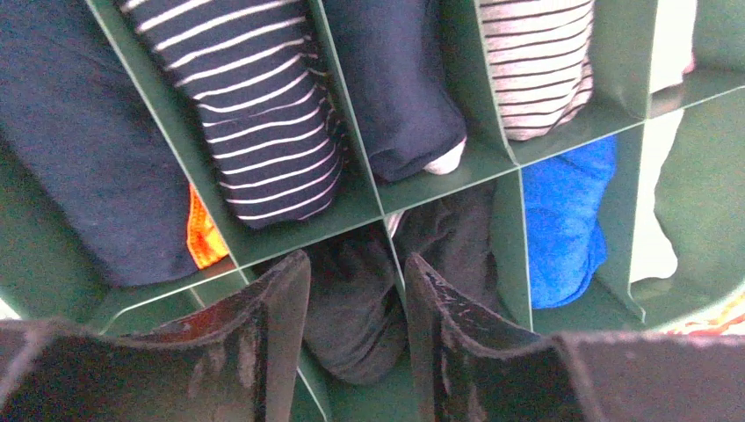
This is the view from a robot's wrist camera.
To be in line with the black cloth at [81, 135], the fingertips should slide eighty-three millimetres to the left.
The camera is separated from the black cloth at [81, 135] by one hundred fifteen millimetres.
